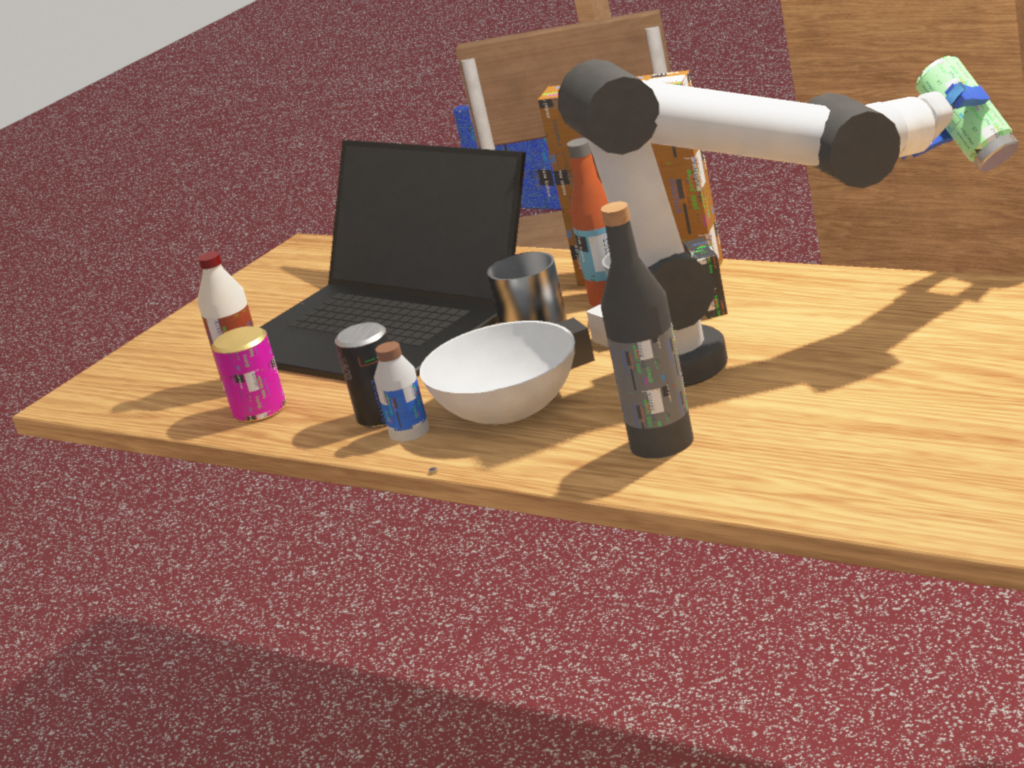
### Is the spot at (1015, 764) more than 4 feet from where the picture was taken? (yes/no)
Yes

### Estimate the distance from the camera to the can at (362, 370). I need it in feet.
The can at (362, 370) sits about 8.3 feet away.

### please estimate depth for the bottle at (399, 394)
I need it in feet.
8.1 feet or so.

### What's the camera's distance to the spot at (867, 100)? I need it in feet.
It's about 11.8 feet away.

### how much deeper in the frame is the spot at (65, 227) than the bowl at (500, 367)
I need it in feet.
The spot at (65, 227) is farther by 12.3 feet.

### Is it the spot at (487, 227) or the spot at (535, 129) that's farther from the camera?
It's the spot at (535, 129).

### The spot at (878, 725) — depth? I need it in feet.
The spot at (878, 725) sits about 10.4 feet away.

